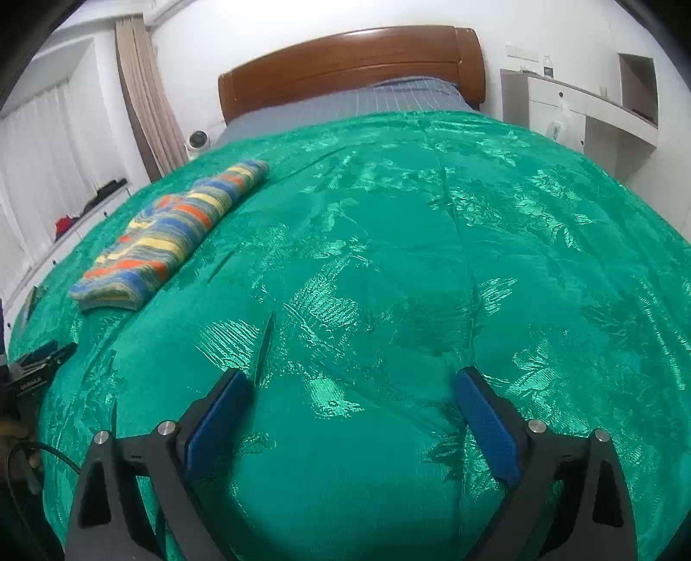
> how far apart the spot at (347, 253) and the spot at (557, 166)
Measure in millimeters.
302 millimeters
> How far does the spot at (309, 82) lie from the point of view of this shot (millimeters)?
1226 millimeters
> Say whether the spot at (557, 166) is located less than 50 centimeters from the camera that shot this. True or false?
true
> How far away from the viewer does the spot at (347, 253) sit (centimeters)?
16.0 centimeters
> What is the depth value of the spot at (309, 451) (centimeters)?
8.0 centimeters
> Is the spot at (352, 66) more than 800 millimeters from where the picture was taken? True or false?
true
